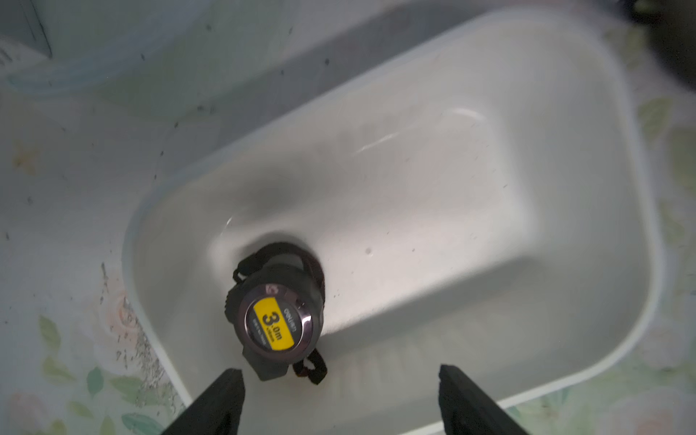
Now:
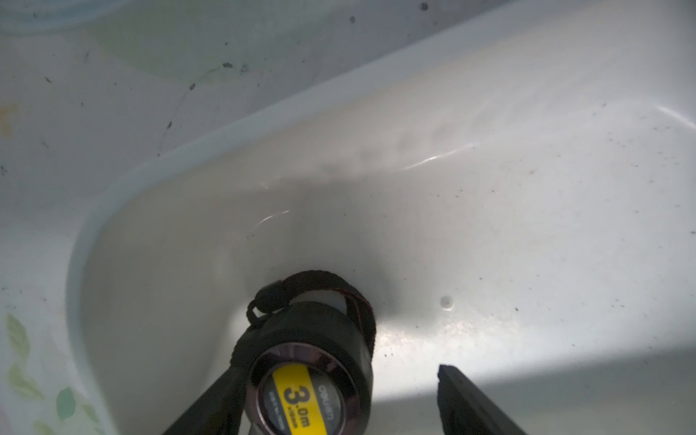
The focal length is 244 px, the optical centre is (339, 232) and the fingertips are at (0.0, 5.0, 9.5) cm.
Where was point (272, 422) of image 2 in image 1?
[257, 340]
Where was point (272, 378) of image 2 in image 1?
[253, 310]
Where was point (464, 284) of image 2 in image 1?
[378, 238]
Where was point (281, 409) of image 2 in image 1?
[262, 330]
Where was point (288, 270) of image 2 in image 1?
[258, 245]
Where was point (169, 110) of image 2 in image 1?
[160, 143]
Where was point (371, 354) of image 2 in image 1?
[323, 294]
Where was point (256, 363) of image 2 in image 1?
[242, 300]
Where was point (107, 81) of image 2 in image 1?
[109, 126]
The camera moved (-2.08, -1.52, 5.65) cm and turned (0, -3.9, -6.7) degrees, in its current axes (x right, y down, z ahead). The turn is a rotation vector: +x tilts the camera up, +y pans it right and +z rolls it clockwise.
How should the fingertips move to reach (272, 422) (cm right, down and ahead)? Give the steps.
Same point in image 1: (257, 340)
Lens distortion: small
Corrected for the turn = (257, 340) rotated by (0, 3.9, 6.7) degrees = (263, 329)
Shift in y = 329 - 422 = -93 px
Pixels from centre = 329 - 232 = 97 px
Depth = (focal length · move down - pixels from centre · move ahead) / shift = (244 · (-1.52) - 97 · 5.65) / (-93) = (-370.88 - 548.05) / (-93) = -918.93 / (-93) = 9.9 cm
Right of the camera ≈ -2.7 cm
Down from the camera ≈ 7.2 cm
From the fingertips = (right, down, depth) - fingertips = (-2.7, 7.2, 9.9) - (0.0, 5.0, 9.5) = (-2.7, 2.2, 0.4) cm
If I closed now, would that point be between the fingertips? no
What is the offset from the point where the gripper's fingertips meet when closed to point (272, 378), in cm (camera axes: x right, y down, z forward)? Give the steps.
Same point in image 1: (253, 310)
Lens distortion: small
Corrected for the turn = (253, 310) rotated by (0, 3.9, 6.7) degrees = (263, 299)
Shift in y = 299 - 378 = -79 px
Pixels from centre = 299 - 232 = 67 px
Depth = (focal length · move down - pixels from centre · move ahead) / shift = (244 · (-1.52) - 67 · 5.65) / (-79) = (-370.88 - 378.55) / (-79) = -749.43 / (-79) = 9.5 cm
Right of the camera ≈ -2.6 cm
Down from the camera ≈ 5.3 cm
From the fingertips = (right, down, depth) - fingertips = (-2.6, 5.3, 9.5) - (0.0, 5.0, 9.5) = (-2.6, 0.3, 0.0) cm
If I closed now, would that point be between the fingertips? maybe
